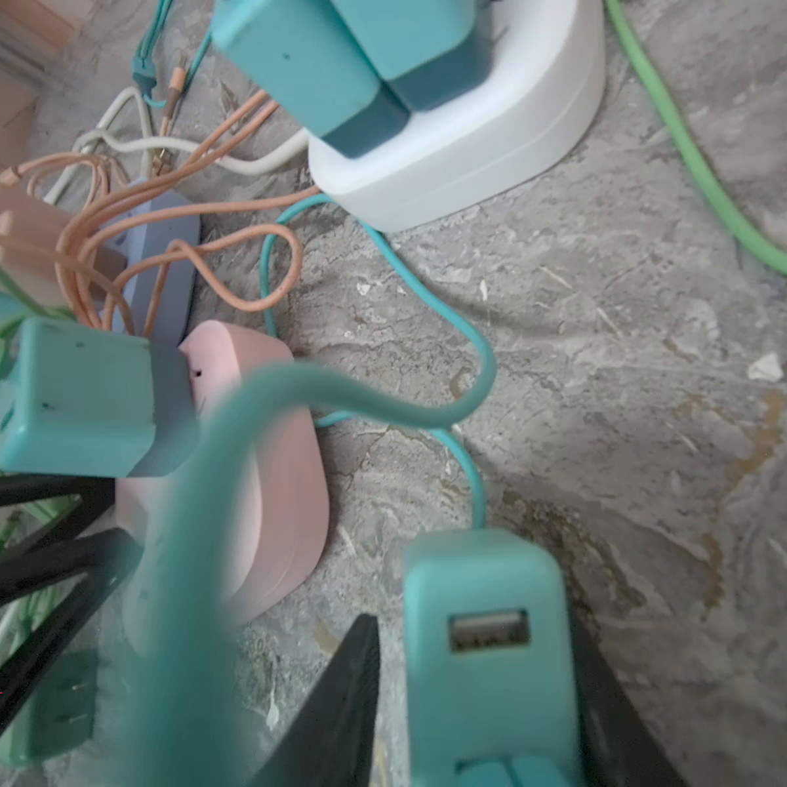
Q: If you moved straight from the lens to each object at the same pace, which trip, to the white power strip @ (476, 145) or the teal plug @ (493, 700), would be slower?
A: the white power strip
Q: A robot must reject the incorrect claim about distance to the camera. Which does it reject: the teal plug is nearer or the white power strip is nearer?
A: the white power strip is nearer
